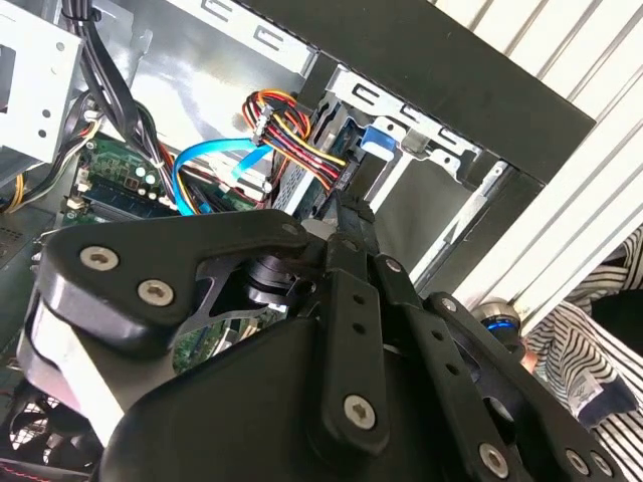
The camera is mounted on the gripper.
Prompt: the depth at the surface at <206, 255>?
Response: Approx. 8.7 cm

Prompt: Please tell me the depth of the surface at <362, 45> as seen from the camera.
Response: Approx. 15.9 cm

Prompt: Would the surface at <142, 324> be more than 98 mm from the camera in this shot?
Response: No

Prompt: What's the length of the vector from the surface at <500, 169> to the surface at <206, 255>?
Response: Approx. 16.6 cm

